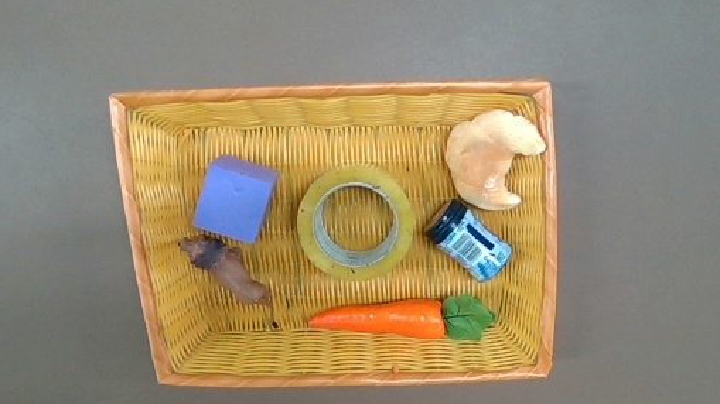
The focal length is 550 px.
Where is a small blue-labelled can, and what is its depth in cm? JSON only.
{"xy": [470, 238], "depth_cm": 52.6}
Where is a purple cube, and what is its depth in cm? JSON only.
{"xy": [234, 199], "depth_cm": 50.0}
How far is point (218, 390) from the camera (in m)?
0.608
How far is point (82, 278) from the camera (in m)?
0.582
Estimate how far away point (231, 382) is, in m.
0.539
